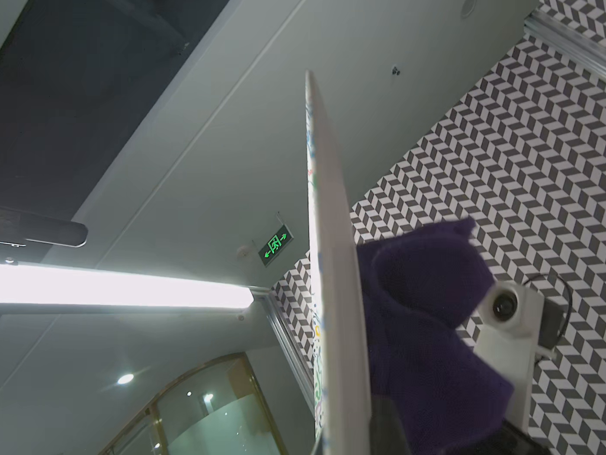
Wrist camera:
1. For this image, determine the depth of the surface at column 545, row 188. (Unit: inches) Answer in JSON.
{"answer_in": 22.3}
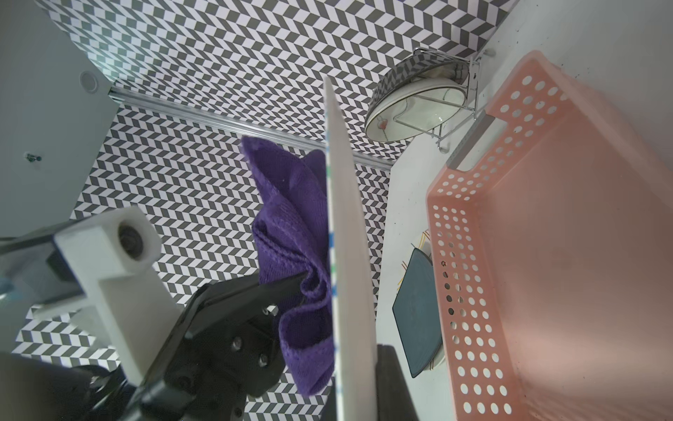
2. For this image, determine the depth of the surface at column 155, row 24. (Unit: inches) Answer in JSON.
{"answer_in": 19.9}
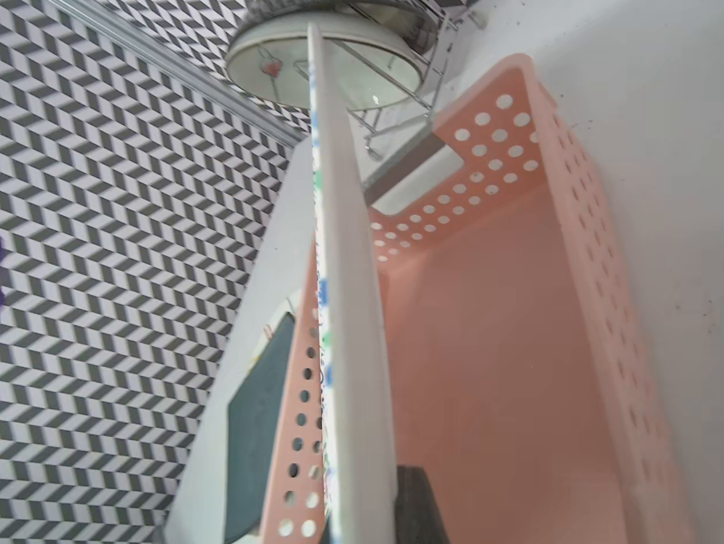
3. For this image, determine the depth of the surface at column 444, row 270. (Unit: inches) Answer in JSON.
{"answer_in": 11.7}
